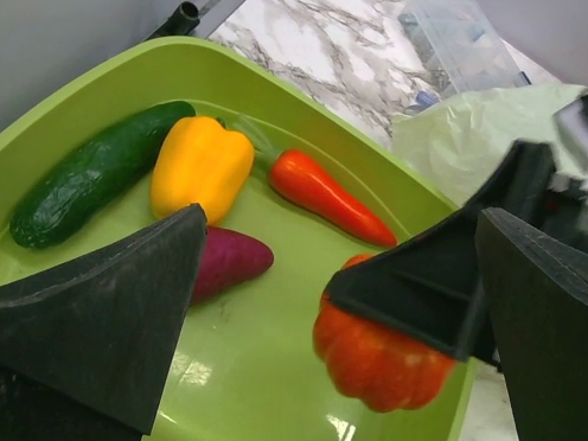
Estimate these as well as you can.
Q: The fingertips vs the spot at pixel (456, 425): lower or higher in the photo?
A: higher
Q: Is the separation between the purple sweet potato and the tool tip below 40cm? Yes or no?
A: yes
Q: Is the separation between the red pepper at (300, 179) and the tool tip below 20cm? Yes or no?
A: no
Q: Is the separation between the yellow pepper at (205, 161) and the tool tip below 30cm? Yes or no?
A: yes
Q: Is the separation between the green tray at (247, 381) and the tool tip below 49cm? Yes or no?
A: yes
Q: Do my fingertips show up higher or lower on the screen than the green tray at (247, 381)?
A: higher
